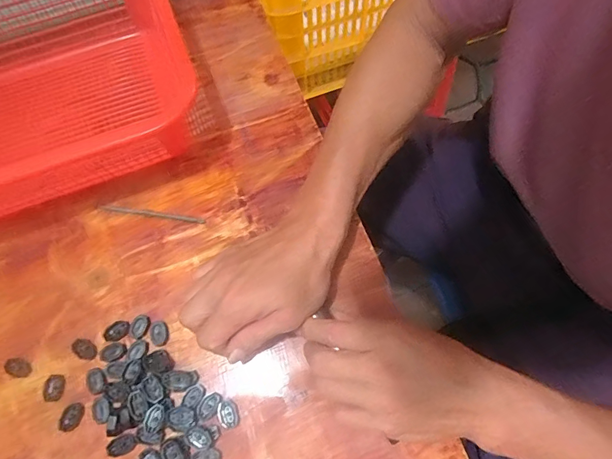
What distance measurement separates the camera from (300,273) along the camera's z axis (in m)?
0.32

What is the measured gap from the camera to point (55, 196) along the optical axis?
0.40 meters

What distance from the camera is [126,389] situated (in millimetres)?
337

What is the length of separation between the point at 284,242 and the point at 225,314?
73 mm

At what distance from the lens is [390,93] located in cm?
35.5

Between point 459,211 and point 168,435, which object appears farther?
point 459,211

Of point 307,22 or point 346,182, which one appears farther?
point 307,22

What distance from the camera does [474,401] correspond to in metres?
0.28

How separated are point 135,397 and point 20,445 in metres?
0.11

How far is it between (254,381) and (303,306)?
0.09 m

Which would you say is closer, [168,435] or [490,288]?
[168,435]

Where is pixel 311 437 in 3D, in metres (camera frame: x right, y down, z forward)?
(0.005, 0.172, 0.329)

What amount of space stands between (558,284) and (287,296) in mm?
327

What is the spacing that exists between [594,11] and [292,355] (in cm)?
32.1

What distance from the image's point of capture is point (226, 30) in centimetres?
49.6

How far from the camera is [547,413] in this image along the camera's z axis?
0.28 metres

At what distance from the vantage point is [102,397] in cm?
34.2

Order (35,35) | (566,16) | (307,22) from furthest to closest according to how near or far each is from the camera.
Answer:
(307,22)
(35,35)
(566,16)

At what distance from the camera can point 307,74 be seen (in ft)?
2.21

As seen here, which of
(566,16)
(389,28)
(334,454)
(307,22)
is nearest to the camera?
(566,16)

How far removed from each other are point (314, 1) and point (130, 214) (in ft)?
1.24

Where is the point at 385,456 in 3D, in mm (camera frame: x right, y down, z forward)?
(63, 182, 319)

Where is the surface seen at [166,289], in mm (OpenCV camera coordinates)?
(-132, 57, 378)
